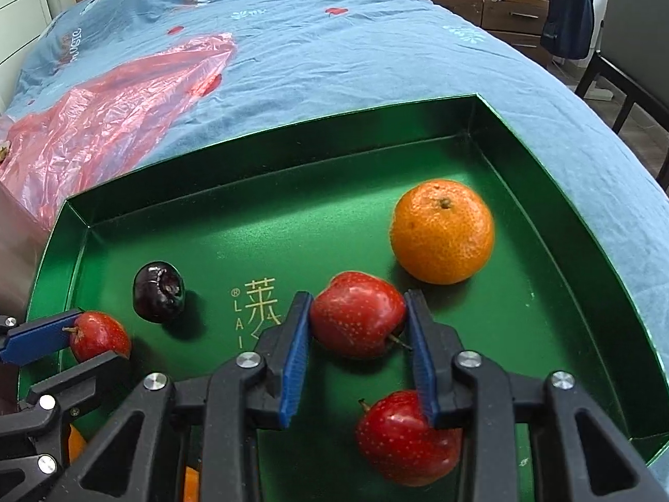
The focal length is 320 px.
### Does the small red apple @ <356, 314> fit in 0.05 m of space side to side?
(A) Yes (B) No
(A) Yes

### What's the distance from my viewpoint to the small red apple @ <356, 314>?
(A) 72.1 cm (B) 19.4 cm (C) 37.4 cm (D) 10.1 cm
(D) 10.1 cm

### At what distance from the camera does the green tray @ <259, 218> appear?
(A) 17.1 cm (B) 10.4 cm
(A) 17.1 cm

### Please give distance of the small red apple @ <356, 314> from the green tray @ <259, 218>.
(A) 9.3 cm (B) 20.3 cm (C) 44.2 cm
(A) 9.3 cm

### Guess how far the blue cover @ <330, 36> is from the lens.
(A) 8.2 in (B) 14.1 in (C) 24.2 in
(B) 14.1 in

